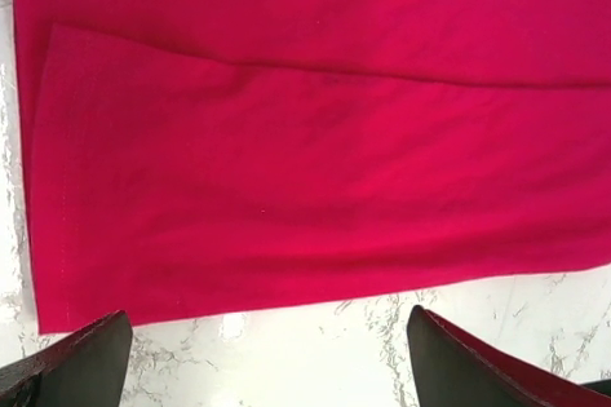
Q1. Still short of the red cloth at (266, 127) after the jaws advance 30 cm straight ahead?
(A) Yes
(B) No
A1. (B)

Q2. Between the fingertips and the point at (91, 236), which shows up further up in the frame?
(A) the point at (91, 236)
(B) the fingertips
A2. (A)

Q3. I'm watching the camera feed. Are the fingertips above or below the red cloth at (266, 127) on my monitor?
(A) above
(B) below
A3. (B)

